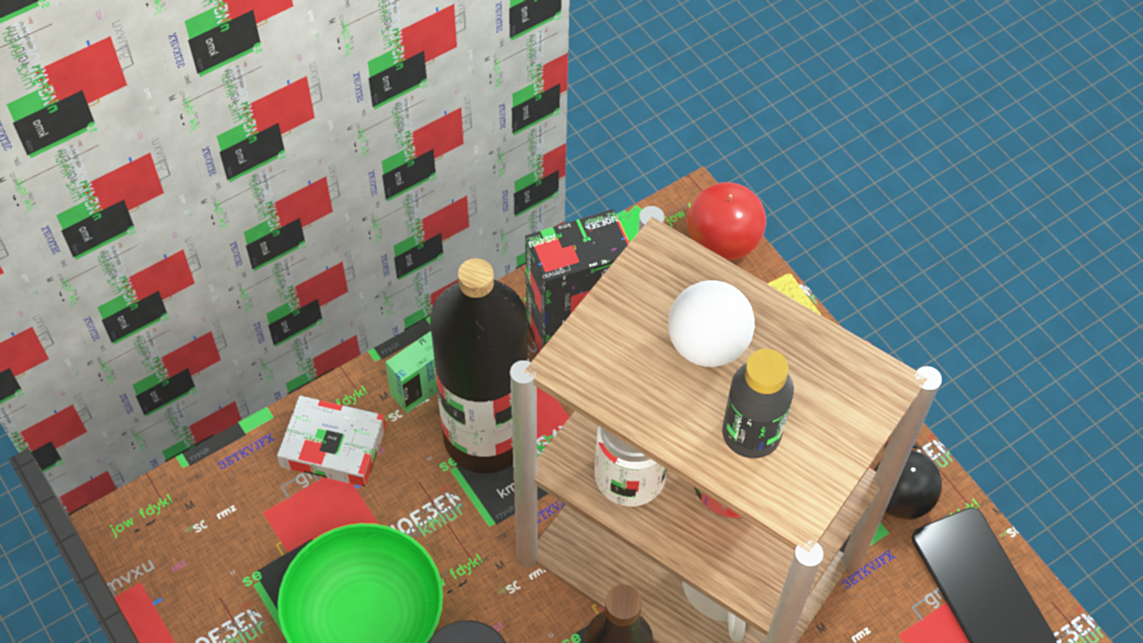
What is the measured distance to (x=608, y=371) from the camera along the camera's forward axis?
131.1 cm

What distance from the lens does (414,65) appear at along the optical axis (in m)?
1.928

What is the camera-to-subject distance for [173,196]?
72.92 inches

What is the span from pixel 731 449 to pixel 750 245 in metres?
0.533

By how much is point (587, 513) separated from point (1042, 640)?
48.0 centimetres

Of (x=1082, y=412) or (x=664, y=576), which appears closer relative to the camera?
(x=664, y=576)

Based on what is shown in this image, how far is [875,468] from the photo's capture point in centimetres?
164.8

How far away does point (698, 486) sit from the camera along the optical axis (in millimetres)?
1268

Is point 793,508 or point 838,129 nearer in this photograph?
point 793,508

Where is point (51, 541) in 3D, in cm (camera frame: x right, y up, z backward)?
(-73.4, -31.1, -235.7)

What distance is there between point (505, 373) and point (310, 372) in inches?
33.90

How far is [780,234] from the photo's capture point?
2.638 meters

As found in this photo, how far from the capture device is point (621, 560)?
5.343 ft

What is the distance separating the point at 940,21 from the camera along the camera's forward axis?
2864mm

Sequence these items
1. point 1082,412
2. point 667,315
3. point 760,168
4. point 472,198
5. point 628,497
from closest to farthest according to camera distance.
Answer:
1. point 667,315
2. point 628,497
3. point 472,198
4. point 1082,412
5. point 760,168

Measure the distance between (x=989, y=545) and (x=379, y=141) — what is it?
85.4 centimetres

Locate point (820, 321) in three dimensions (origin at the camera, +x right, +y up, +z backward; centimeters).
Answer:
(19.9, 0.0, -133.7)

